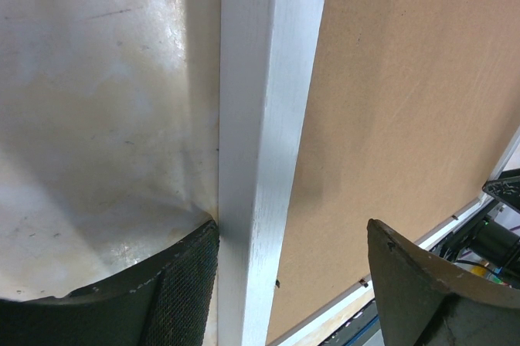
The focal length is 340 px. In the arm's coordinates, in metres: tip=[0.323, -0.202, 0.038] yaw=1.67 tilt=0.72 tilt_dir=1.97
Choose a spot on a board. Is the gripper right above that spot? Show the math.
Board: pixel (409, 116)
Going straight down, the gripper lands at: (261, 200)
Gap right in the image ≈ 0.094 m
Gap up in the image ≈ 0.021 m
Image right, in the arm's axes = (cos(yaw), sin(yaw)) = (cos(1.67), sin(1.67)) = (-0.099, 0.995)
Image up, in the arm's axes = (-sin(yaw), cos(yaw)) = (-0.995, -0.099)
Move = gap right × image right + gap up × image up = 0.094 × (-0.099, 0.995) + 0.021 × (-0.995, -0.099) = (-0.030, 0.091) m
New position = tip + move = (0.323, -0.202) + (-0.030, 0.091) = (0.293, -0.111) m
Length of the move = √((-0.030)² + 0.091²) = 0.096 m
Lined up (within 0.02 m)? 0.096 ≥ 0.02, so no
